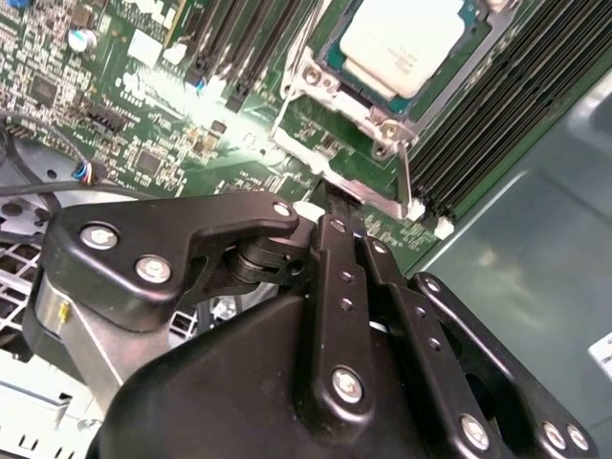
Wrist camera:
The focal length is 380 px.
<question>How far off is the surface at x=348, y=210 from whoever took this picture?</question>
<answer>15.1 cm.</answer>
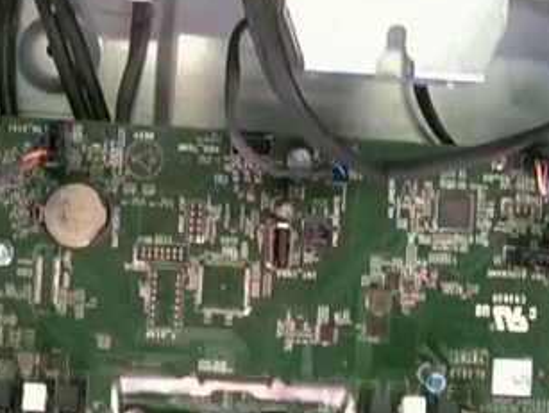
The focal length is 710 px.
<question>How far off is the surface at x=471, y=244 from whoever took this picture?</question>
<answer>24.0 cm.</answer>
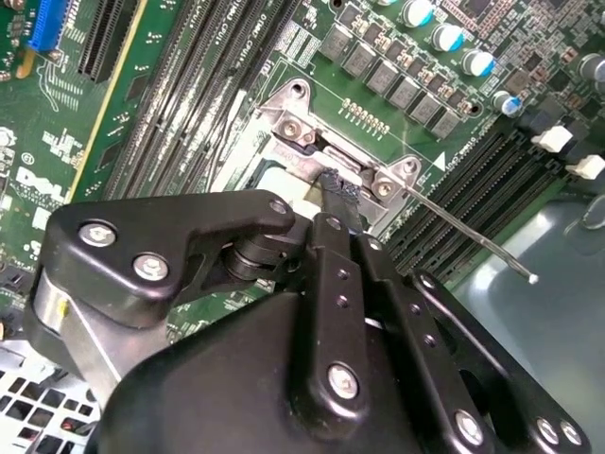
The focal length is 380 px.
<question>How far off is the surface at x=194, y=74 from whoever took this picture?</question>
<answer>13.9 cm.</answer>
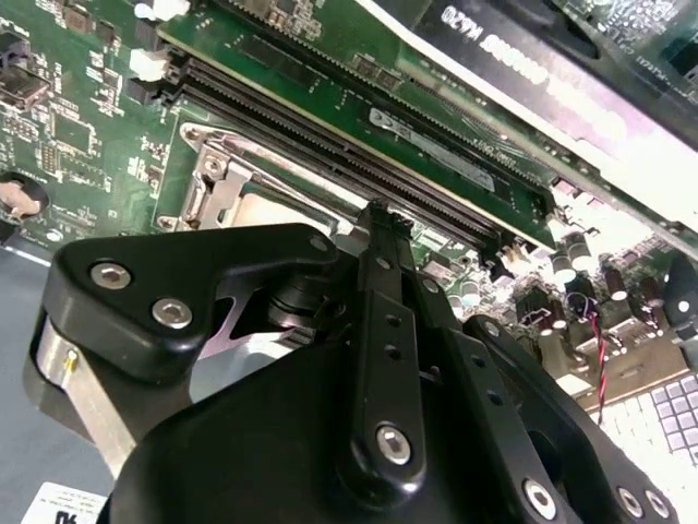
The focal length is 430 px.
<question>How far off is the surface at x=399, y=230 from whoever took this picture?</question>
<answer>14.6 cm.</answer>
